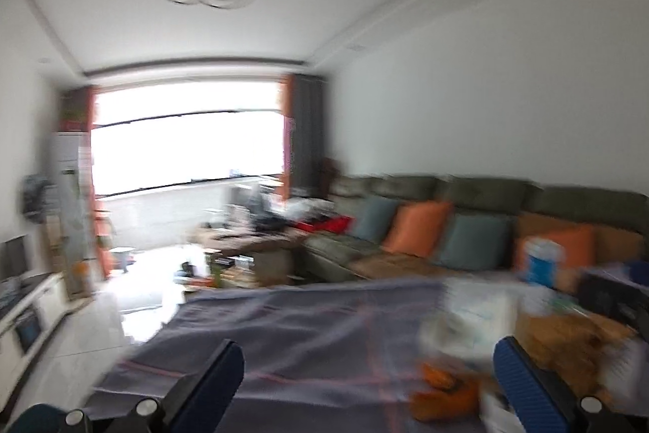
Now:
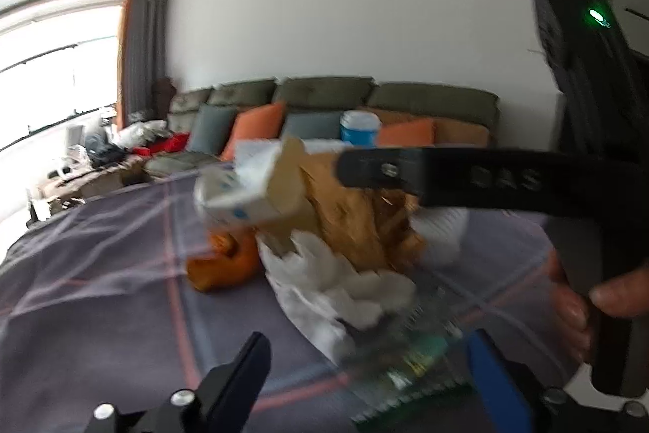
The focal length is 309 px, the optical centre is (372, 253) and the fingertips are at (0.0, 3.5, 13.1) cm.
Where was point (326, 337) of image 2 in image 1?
out of view
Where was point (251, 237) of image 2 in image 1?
[473, 382]
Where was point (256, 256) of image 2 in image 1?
[474, 399]
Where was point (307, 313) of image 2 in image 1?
out of view
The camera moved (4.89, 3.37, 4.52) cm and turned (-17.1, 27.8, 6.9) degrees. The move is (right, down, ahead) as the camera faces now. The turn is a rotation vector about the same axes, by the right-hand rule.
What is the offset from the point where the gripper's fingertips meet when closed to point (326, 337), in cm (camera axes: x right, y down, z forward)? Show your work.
Same point in image 1: out of view, so can't triangulate
Depth ≈ 14.2 cm
Right of the camera ≈ -2.2 cm
Down from the camera ≈ 4.0 cm
From the fingertips = (right, down, depth) − fingertips = (-2.2, 4.0, 14.2) − (0.0, 3.5, 13.1) = (-2.2, 0.5, 1.1) cm
Between the fingers? maybe
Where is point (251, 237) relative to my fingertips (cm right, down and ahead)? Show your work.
Same point in image 1: (473, 382)
Lens distortion: too large to triangulate
Depth ≈ 19.7 cm
Right of the camera ≈ -8.2 cm
Down from the camera ≈ -1.0 cm
From the fingertips = (right, down, depth) − fingertips = (-8.2, -1.0, 19.7) − (0.0, 3.5, 13.1) = (-8.2, -4.5, 6.6) cm
Between the fingers? no
